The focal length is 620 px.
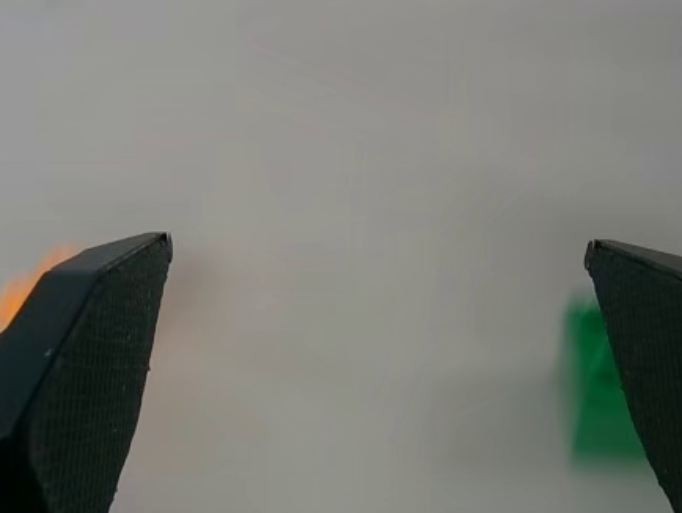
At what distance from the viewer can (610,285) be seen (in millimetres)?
98

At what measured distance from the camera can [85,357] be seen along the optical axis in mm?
69

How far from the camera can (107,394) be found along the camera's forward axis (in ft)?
0.247

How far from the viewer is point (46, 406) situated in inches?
2.42

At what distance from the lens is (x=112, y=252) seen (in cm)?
8.8

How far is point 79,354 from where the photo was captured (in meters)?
0.068

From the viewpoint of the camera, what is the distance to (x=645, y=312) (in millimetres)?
86

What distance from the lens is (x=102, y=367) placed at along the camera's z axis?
0.242 ft
